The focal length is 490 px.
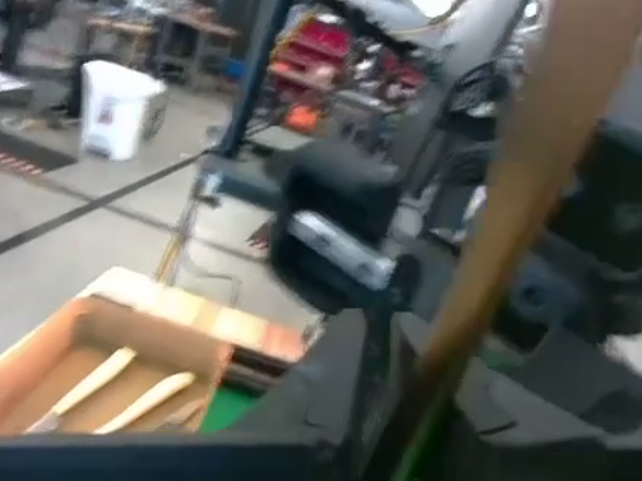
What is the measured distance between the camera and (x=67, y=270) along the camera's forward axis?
2.263 metres

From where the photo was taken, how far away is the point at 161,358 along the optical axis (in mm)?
585

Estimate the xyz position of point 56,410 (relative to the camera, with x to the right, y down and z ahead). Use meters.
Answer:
(-0.257, 0.165, 0.480)

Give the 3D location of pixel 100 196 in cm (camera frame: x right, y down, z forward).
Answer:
(-135.4, -27.1, 305.7)

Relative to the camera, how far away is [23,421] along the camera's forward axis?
46.3cm

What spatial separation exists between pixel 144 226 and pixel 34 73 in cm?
249.3

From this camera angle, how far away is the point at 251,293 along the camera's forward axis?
265.7 centimetres

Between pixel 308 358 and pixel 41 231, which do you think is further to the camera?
pixel 41 231

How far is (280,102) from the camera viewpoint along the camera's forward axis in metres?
5.257

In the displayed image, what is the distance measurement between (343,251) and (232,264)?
2.772m

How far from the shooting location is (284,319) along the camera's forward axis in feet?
8.252

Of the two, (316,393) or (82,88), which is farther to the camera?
(82,88)

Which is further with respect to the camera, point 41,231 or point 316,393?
point 41,231

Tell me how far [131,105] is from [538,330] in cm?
378.0

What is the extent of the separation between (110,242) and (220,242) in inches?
27.28

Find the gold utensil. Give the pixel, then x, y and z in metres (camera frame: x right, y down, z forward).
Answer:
(528,166), at (0.023, -0.008, 0.053)

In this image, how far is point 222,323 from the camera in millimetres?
719

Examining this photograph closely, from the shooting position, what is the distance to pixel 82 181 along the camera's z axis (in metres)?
3.179
